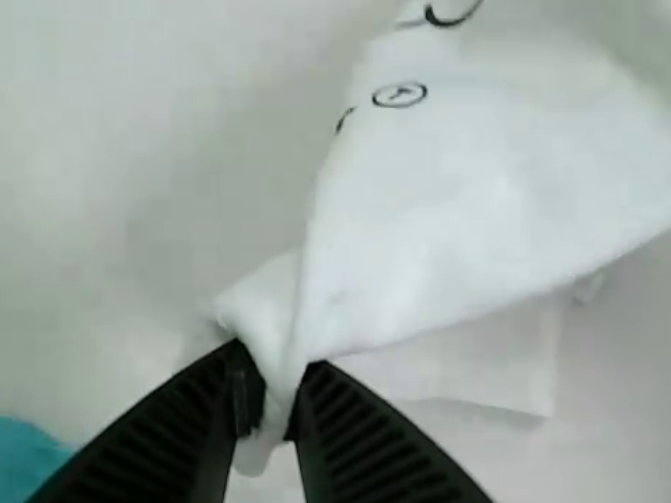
<question>what's the real distance pixel [293, 461] to pixel [160, 79]
Use m. Just the number.</question>
<answer>0.178</answer>
<question>Tell me the distance from the viewpoint to pixel [457, 377]. Use m. Just the number.</question>
<answer>0.265</answer>
<question>Next, the distance between pixel [457, 377] and pixel [663, 320]. Use m. Just the number.</question>
<answer>0.082</answer>
<question>Estimate how far pixel [63, 34] lies from pixel [467, 345] in the physical scene. Use m. Just the number.</question>
<answer>0.222</answer>
<question>Tell me the distance from the viewpoint to pixel [467, 345]. Use m. Just the number.</question>
<answer>0.264</answer>
<question>depth from camera for pixel [160, 79]
Use m. Just the number.</question>
<answer>0.275</answer>
<question>Compute the depth of pixel [163, 268] in camera coordinates. Use m. Just the number.</question>
<answer>0.282</answer>
